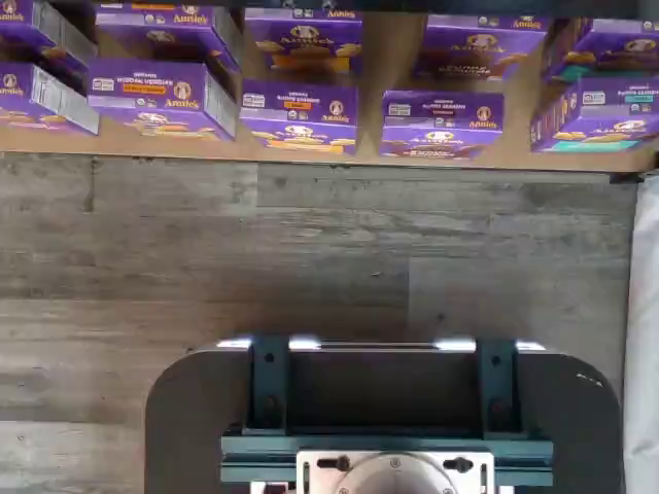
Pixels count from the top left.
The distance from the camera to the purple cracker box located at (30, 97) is 0.74 metres.
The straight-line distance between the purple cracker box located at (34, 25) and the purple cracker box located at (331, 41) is 0.36 metres.
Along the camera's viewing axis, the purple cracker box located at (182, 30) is 0.75 metres out.
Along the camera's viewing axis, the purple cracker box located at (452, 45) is 0.78 metres out.
